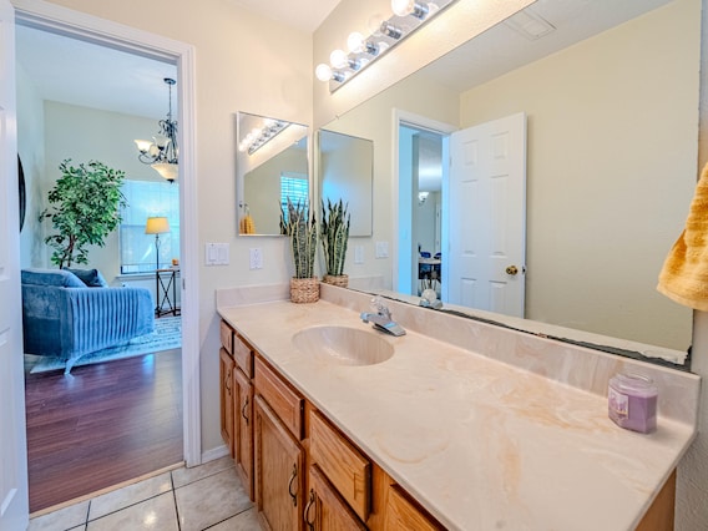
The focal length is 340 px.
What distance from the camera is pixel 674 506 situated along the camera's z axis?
0.68 meters

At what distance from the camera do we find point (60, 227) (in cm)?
423

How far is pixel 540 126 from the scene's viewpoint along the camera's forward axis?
974 millimetres

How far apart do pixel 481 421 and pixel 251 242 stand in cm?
163

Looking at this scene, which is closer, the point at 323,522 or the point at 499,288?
the point at 323,522

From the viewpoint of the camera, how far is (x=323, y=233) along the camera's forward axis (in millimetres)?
2124

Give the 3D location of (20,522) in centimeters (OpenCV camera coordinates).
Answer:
(-133, 103, 143)

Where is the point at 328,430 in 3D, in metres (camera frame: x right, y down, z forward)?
(-0.06, 0.39, 0.82)

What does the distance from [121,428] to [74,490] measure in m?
0.57

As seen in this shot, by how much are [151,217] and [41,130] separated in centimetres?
152

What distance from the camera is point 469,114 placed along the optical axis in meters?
1.20

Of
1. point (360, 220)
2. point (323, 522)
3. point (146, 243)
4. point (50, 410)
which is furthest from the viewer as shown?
point (146, 243)

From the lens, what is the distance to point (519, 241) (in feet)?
3.50

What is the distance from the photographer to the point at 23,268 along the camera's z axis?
353cm

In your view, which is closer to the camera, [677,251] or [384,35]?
[677,251]

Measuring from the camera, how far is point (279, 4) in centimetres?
188

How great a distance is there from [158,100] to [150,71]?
36.5 inches

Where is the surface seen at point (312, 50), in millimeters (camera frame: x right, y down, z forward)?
(-253, -1337, 2151)

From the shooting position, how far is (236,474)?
1.82 metres

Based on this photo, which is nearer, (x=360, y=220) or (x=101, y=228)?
(x=360, y=220)

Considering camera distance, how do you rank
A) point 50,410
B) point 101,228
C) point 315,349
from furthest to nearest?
point 101,228 > point 50,410 > point 315,349

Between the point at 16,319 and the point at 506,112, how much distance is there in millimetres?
2009

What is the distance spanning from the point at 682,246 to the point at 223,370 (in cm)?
188
